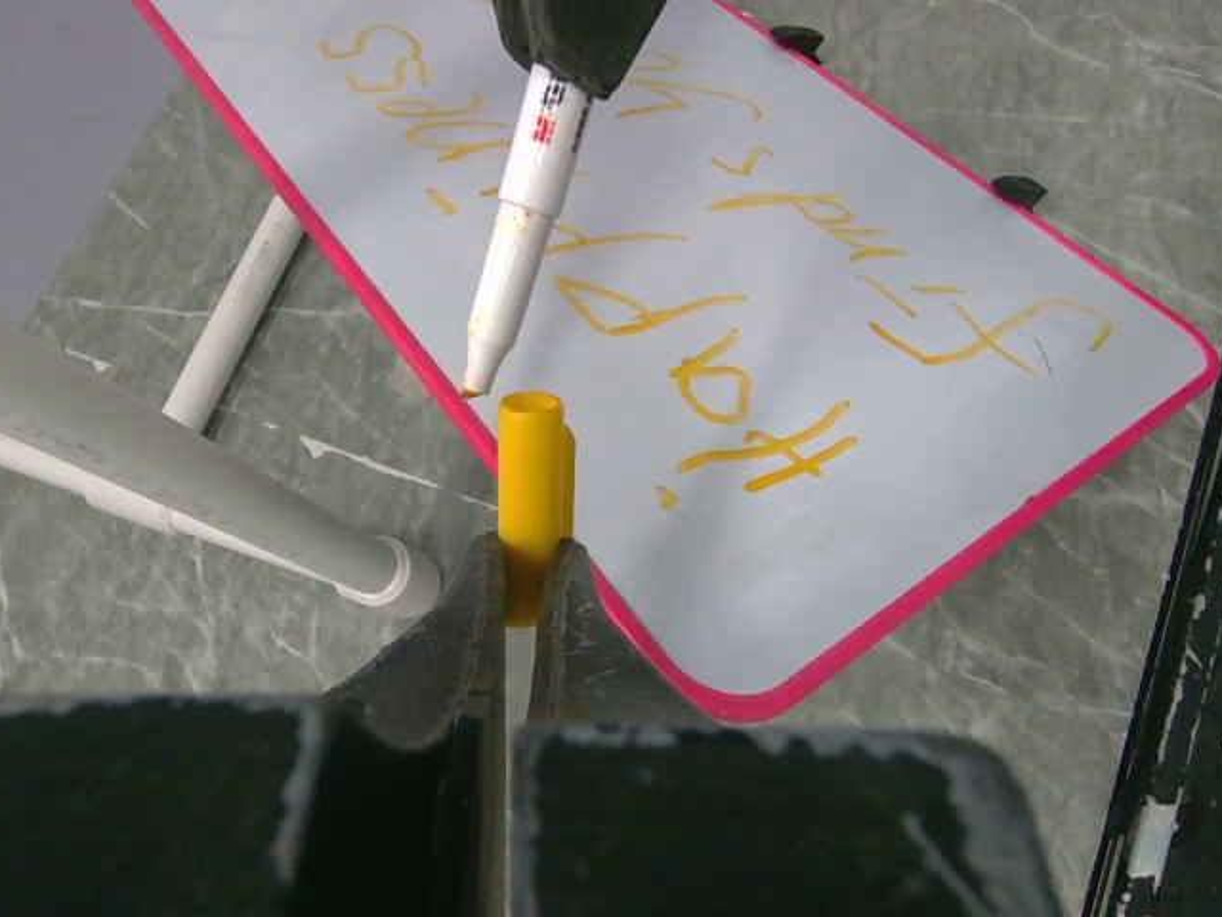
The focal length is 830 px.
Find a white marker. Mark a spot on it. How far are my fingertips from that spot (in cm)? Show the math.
Where the fingertips would meet: pixel (538, 560), depth ~ 14.9 cm
White marker: pixel (554, 106), depth ~ 11.7 cm
Ahead = object depth - fingertip depth = 11.7 - 14.9 = -3.2 cm
Right of the fingertips ~ 0.4 cm
Down from the fingertips ~ -6.8 cm
Distance = sqrt(ahead**2 + right**2 + down**2) = sqrt((-3.2)**2 + 0.4**2 + (-6.8)**2) = 7.5 cm
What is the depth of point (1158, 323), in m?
0.338
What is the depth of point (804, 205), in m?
0.345
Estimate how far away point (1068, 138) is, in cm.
41.3
